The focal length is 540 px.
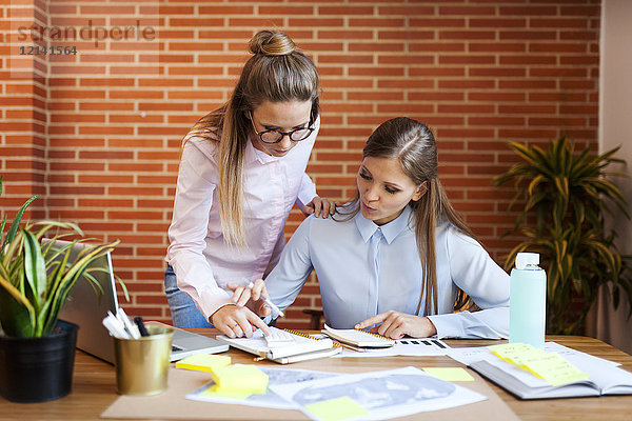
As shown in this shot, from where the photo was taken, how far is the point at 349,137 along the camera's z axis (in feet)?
10.3

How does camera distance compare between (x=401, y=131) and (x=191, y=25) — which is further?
(x=191, y=25)

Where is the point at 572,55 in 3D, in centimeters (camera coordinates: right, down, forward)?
(144, -87, 306)

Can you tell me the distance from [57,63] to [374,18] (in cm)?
183

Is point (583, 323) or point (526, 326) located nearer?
point (526, 326)

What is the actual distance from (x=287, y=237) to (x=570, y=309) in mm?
1662

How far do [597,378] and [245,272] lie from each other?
124 centimetres

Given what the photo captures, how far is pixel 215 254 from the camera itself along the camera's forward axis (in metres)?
1.97

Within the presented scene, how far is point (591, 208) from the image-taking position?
293 centimetres

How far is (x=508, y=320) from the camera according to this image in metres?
1.53

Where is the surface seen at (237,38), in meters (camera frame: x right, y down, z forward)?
(-0.45, -0.98, 3.11)

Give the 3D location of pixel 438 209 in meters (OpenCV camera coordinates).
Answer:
(0.41, 0.00, 1.81)

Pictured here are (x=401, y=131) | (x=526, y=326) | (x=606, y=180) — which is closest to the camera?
(x=526, y=326)

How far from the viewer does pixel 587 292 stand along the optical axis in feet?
8.81

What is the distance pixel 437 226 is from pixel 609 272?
1476mm

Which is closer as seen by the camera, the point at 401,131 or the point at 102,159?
the point at 401,131

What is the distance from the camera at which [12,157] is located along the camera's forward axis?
302 cm

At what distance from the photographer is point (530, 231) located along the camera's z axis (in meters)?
2.88

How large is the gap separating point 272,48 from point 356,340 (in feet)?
2.81

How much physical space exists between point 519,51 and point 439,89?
0.49 meters

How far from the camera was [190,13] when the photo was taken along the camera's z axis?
310cm

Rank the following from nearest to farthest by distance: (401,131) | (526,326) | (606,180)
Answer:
1. (526,326)
2. (401,131)
3. (606,180)

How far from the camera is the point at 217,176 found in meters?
1.74
